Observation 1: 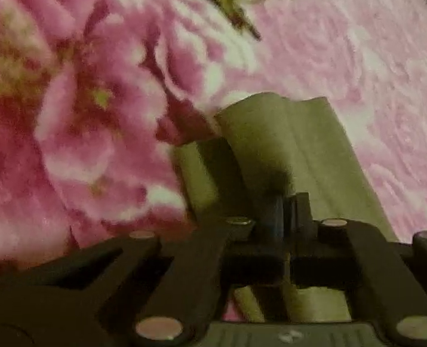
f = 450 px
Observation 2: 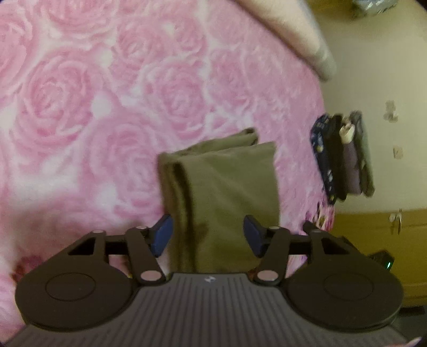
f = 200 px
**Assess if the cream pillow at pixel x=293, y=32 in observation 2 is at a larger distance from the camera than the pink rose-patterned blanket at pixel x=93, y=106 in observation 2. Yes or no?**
yes

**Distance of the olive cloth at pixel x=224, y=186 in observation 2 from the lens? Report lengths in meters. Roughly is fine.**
I'd estimate 0.22 m.

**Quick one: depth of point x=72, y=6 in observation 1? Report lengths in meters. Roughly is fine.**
Looks like 0.16 m.

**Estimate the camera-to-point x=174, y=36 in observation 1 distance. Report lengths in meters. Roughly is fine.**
0.19 m or so.

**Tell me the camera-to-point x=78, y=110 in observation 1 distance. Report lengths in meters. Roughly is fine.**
0.15 m.

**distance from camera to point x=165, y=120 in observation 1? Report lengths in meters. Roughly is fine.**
Roughly 0.18 m.

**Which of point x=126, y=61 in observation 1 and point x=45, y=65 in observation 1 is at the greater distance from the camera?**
Point x=126, y=61 in observation 1 is the more distant one.

